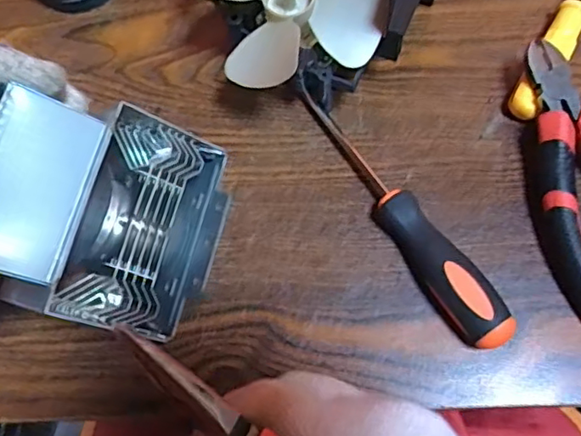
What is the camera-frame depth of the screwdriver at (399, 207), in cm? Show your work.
Opposite edges: (296, 82), (503, 345)
Physical span across the line of sight ≈ 18.5 cm
Apparent span = √((503 − 296)² + (345 − 82)²) = 335 px
Focal length ≈ 590 px
Depth = focal length × physical span ÷ apparent span = 590 × 18.5 ÷ 335 = 32.6 cm
